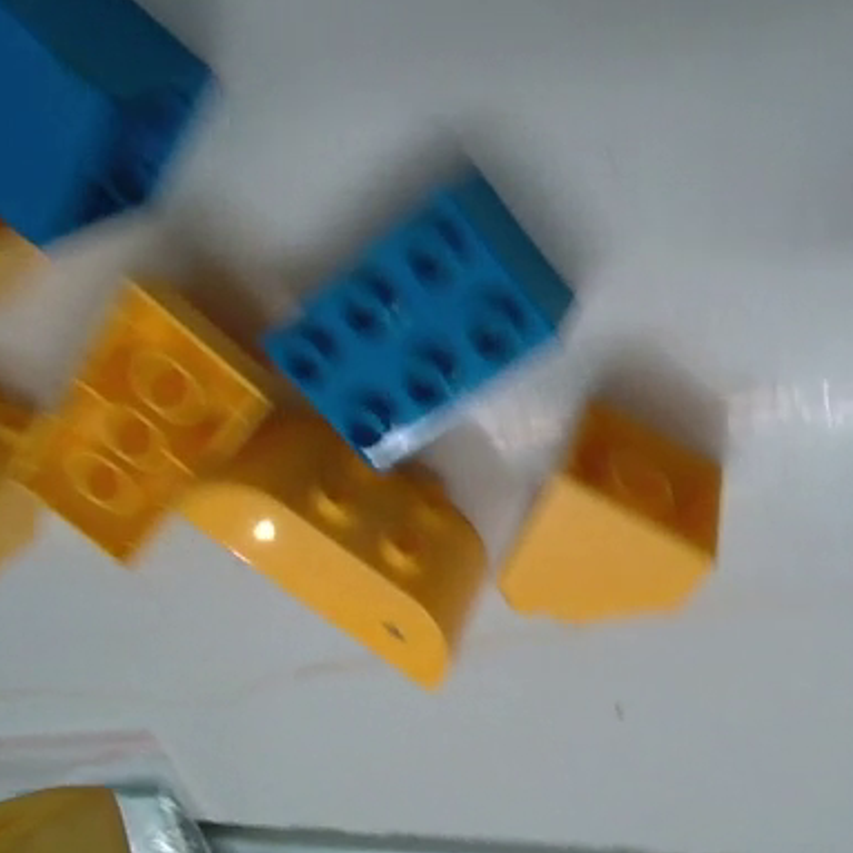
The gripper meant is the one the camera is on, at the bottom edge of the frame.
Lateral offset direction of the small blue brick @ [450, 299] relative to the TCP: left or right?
Left.
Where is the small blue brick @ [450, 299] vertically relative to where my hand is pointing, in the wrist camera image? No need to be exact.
0.04 metres up.
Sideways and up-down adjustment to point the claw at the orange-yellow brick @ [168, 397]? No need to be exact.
0.07 metres left, 0.02 metres up.
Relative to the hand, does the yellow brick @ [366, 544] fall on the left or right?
Left.
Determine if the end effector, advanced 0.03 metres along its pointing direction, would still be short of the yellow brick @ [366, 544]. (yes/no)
Yes.
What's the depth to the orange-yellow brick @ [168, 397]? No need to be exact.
0.17 metres.
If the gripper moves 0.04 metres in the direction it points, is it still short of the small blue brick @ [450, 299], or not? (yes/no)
Yes.
